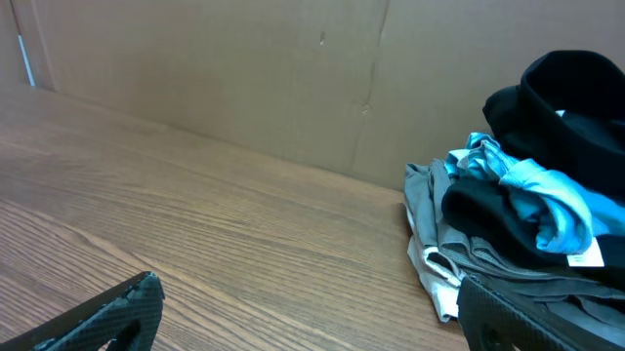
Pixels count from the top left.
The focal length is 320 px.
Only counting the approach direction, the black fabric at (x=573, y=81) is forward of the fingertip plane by 0.274 meters.
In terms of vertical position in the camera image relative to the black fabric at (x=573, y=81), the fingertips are further down.
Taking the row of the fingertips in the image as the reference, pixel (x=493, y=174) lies above it.
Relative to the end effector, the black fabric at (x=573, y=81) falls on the right.
